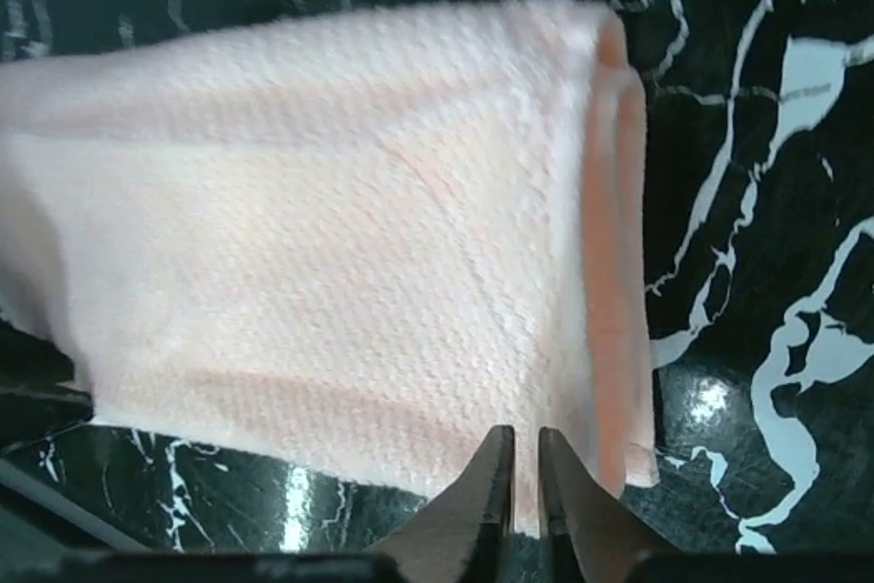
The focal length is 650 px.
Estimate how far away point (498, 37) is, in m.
0.135
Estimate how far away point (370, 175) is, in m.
0.158
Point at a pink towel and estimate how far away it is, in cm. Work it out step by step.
Pixel: (335, 244)
Edges: (312, 18), (327, 471)
Size in pixels = sqrt((327 - 312)^2 + (471 - 18)^2) = 453 px
Actual size ≈ 12.5 cm
Distance from the camera = focal length * actual size / size in pixels = 650 * 12.5 / 453 = 17.9 cm
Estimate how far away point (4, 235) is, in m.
0.230
